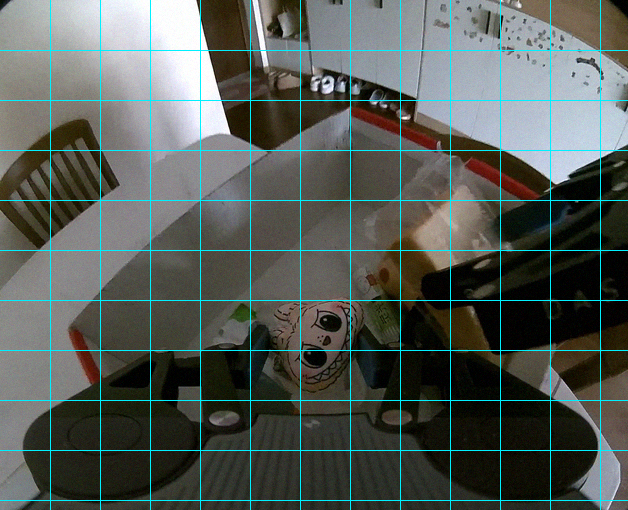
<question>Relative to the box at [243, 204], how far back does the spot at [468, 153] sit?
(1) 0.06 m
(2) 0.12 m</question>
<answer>(2)</answer>
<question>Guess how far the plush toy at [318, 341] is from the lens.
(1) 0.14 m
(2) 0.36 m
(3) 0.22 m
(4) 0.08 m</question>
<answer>(1)</answer>
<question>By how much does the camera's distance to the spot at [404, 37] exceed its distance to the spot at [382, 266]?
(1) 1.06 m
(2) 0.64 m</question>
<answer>(1)</answer>
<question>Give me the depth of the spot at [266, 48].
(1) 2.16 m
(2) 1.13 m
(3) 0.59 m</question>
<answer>(1)</answer>
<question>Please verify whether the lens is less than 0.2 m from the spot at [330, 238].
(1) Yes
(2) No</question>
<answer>(2)</answer>
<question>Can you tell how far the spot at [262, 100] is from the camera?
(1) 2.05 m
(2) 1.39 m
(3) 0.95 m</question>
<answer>(1)</answer>
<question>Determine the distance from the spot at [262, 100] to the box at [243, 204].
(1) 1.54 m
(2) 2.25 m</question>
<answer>(2)</answer>
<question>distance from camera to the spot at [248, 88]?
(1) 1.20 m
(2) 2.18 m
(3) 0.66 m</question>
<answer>(2)</answer>
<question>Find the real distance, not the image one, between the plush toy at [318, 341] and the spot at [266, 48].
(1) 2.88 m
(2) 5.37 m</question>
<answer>(1)</answer>
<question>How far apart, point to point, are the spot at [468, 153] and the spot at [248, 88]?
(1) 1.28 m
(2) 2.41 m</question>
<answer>(2)</answer>
